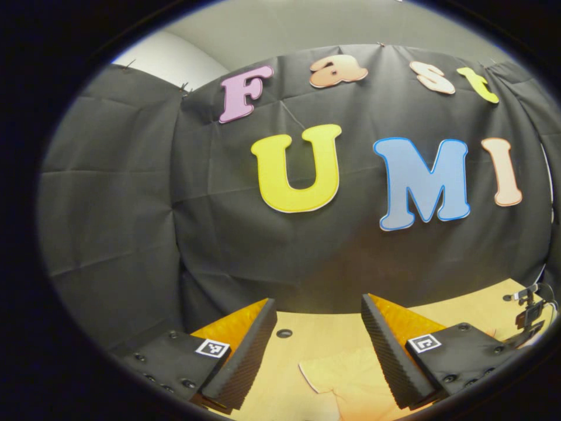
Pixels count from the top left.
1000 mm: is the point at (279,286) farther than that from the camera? No.
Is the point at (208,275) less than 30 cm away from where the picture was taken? No.
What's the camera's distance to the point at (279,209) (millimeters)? About 613 mm.
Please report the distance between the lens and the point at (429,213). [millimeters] About 450 mm.
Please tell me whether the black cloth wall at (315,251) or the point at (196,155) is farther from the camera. The point at (196,155).
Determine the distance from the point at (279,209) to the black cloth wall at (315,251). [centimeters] About 19.4 cm.
